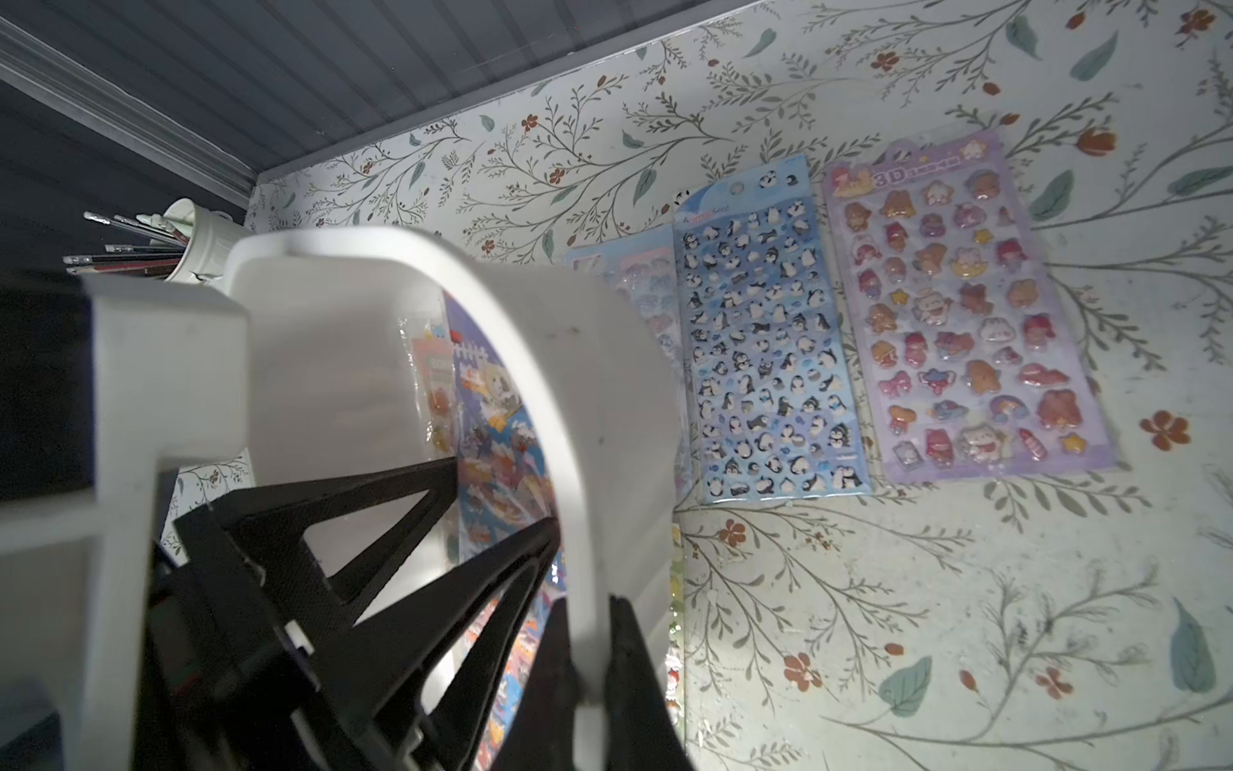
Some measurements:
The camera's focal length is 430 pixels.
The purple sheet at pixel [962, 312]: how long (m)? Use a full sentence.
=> The actual length of the purple sheet at pixel [962, 312] is close to 0.190 m.
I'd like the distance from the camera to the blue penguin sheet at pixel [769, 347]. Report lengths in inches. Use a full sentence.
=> The camera is separated from the blue penguin sheet at pixel [769, 347] by 11.4 in.
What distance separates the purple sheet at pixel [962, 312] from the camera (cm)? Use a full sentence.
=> The purple sheet at pixel [962, 312] has a depth from the camera of 25.0 cm.
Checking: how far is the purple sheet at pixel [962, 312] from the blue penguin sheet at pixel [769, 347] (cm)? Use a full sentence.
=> The vector from the purple sheet at pixel [962, 312] to the blue penguin sheet at pixel [769, 347] has a length of 10.6 cm.
